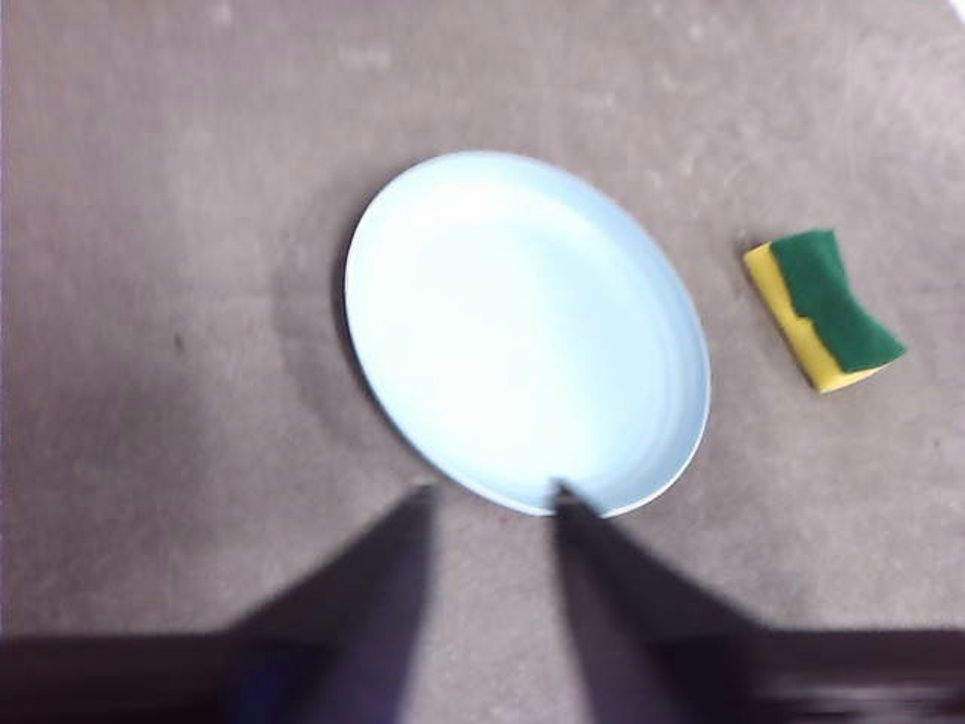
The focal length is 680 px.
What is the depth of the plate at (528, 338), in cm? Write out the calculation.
Actual size ~ 19.9 cm
Opposite edges: (381, 191), (672, 482)
Apparent size = sqrt((672 - 381)**2 + (482 - 191)**2) = 412 px
Depth = focal length * actual size / apparent size = 680 * 19.9 / 412 = 32.8 cm
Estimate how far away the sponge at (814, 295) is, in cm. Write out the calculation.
Actual size ~ 9.9 cm
Opposite edges: (780, 240), (865, 376)
Apparent size = sqrt((865 - 780)**2 + (376 - 240)**2) = 160 px
Depth = focal length * actual size / apparent size = 680 * 9.9 / 160 = 42.1 cm
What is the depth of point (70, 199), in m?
0.289
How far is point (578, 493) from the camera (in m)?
0.324
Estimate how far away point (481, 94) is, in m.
0.430
